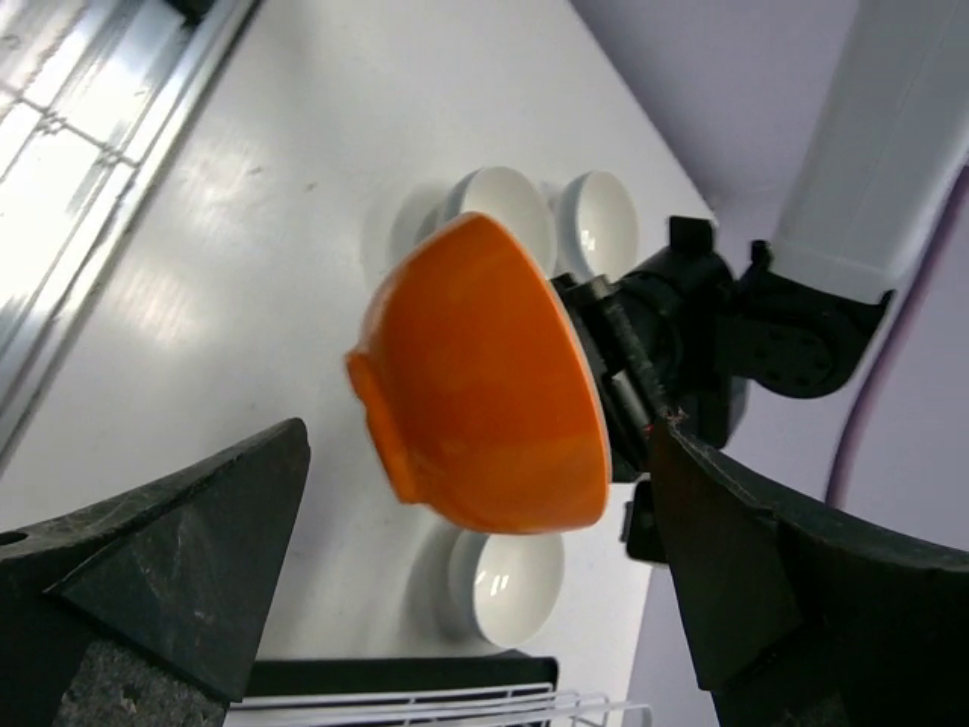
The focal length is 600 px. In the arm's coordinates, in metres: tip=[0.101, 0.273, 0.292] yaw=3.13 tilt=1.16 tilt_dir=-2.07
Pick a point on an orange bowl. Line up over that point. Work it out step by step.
Orange bowl: pixel (473, 379)
Where the gripper would land: (134, 413)
Gap right in the picture ≈ 0.008 m
Gap up in the picture ≈ 0.014 m
Picture right, in the arm's axes = (cos(yaw), sin(yaw)) = (cos(3.13), sin(3.13)) = (-1.000, 0.012)
Picture up, in the arm's axes = (-sin(yaw), cos(yaw)) = (-0.012, -1.000)
Move = gap right · picture right + gap up · picture up = 0.008 · (-1.000, 0.012) + 0.014 · (-0.012, -1.000) = (-0.008, -0.014) m
Goal = tip + move = (0.101, 0.273) + (-0.008, -0.014) = (0.093, 0.259) m
Distance to move = √((-0.008)² + (-0.014)²) = 0.016 m
Lined up to begin with (within 0.02 m)? 0.016 < 0.02, so yes
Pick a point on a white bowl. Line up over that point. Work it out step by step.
White bowl: pixel (503, 576)
Where the gripper would land: (134, 413)
Gap right in the picture ≈ 0.292 m
Gap up in the picture ≈ -0.150 m
Picture right, in the arm's axes = (cos(yaw), sin(yaw)) = (cos(3.13), sin(3.13)) = (-1.000, 0.012)
Picture up, in the arm's axes = (-sin(yaw), cos(yaw)) = (-0.012, -1.000)
Move = gap right · picture right + gap up · picture up = 0.292 · (-1.000, 0.012) + (-0.150) · (-0.012, -1.000) = (-0.290, 0.154) m
Goal = tip + move = (0.101, 0.273) + (-0.290, 0.154) = (-0.189, 0.427) m
Distance to move = √((-0.290)² + 0.154²) = 0.328 m
Lined up to begin with (within 0.02 m)? 0.328 ≥ 0.02, so no
